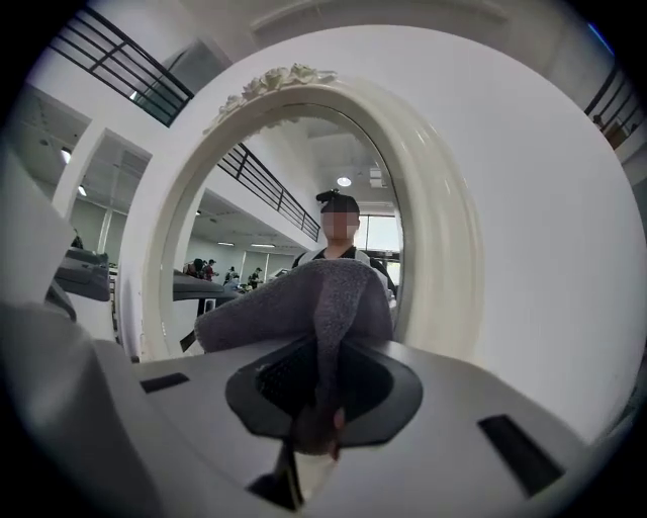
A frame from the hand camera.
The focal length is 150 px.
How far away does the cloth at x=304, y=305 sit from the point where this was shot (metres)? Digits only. 0.102
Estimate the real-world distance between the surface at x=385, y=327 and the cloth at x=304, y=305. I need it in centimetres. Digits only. 5.8
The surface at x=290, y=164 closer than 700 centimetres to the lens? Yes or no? Yes
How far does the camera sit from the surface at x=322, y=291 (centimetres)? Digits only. 10.0
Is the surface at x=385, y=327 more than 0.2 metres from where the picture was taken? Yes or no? No
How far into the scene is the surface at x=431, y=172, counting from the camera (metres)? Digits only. 0.085
